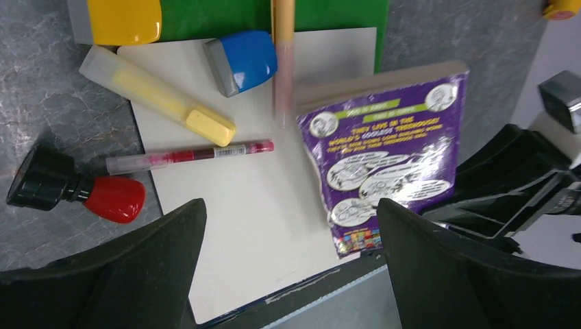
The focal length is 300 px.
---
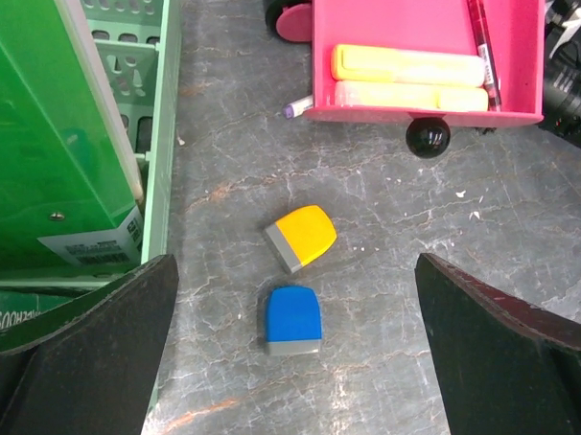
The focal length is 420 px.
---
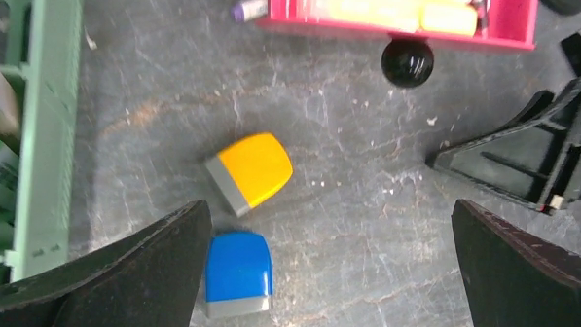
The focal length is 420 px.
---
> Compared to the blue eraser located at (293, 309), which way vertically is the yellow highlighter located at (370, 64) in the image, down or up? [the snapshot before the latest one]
up
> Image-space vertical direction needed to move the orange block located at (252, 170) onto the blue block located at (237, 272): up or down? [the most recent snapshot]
down
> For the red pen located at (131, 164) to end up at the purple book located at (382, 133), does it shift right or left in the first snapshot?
right
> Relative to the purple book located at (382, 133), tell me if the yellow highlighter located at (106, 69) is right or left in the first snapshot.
left
